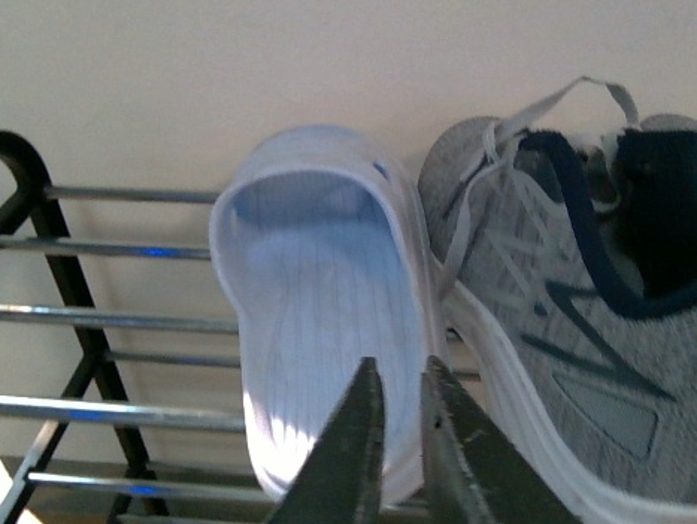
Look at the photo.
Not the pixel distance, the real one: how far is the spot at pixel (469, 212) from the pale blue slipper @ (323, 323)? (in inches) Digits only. 3
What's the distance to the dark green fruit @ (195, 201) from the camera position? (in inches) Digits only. dark green fruit not visible
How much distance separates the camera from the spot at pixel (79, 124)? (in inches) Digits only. 15
